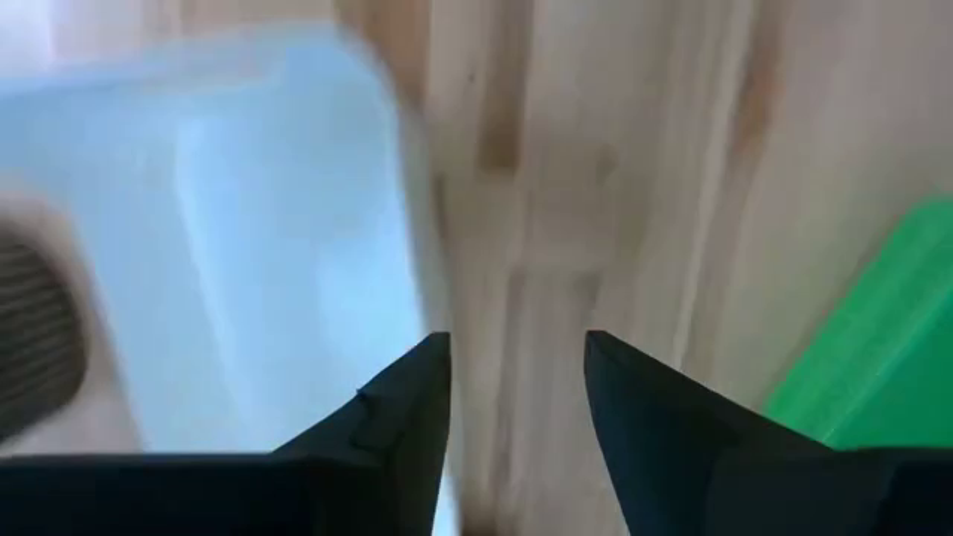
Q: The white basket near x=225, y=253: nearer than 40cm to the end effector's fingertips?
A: yes
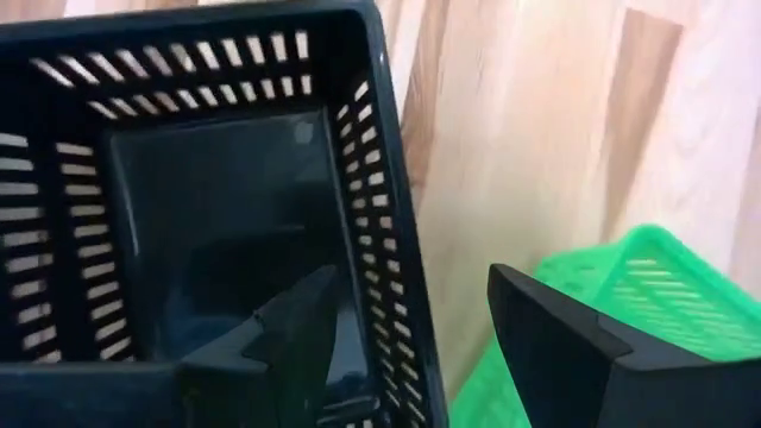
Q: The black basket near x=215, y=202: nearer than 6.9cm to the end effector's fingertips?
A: no
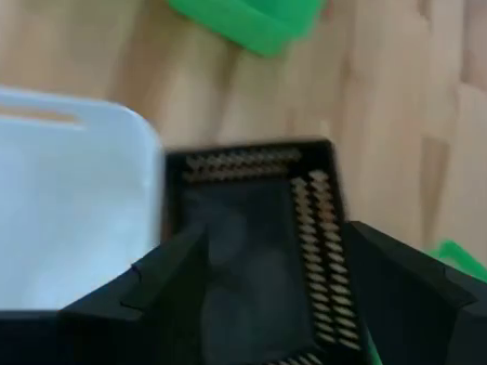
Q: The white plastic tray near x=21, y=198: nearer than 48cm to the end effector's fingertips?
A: yes
